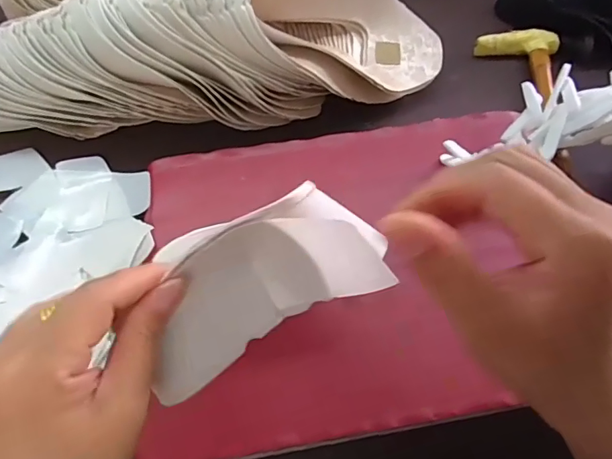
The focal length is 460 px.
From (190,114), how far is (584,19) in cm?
49.3

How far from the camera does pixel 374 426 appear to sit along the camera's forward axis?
1.108 ft

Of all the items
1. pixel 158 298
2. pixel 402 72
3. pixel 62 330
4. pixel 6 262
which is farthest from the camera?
pixel 402 72

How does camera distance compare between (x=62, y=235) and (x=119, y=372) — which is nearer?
(x=119, y=372)

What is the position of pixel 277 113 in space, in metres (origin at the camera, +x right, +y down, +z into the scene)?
(-0.031, -0.127, 0.506)

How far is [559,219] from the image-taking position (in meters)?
0.156

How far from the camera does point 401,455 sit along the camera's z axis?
43.3 cm

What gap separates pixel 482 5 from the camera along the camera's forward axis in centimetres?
75.6

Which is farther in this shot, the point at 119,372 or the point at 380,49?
the point at 380,49

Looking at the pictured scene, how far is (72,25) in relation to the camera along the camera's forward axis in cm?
46.8

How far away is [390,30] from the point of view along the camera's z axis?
0.562m

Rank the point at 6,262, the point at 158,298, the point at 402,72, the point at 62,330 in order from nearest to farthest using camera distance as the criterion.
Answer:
the point at 62,330 → the point at 158,298 → the point at 6,262 → the point at 402,72

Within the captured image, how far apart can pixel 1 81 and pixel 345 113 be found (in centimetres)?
37.6

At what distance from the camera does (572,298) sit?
0.157 m

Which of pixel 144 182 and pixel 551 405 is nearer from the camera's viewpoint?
pixel 551 405

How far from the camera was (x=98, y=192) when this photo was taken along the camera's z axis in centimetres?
49.1

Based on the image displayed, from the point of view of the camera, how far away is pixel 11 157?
1.686 ft

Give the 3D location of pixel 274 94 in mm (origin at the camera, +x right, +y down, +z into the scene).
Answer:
(-34, -145, 499)

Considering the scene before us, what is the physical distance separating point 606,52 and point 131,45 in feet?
1.818

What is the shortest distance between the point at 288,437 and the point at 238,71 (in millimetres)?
343

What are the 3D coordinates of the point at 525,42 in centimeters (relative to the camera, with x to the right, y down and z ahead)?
(27.7, -23.7, 58.8)

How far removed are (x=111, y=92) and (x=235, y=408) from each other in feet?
1.087

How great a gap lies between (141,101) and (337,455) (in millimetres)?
406
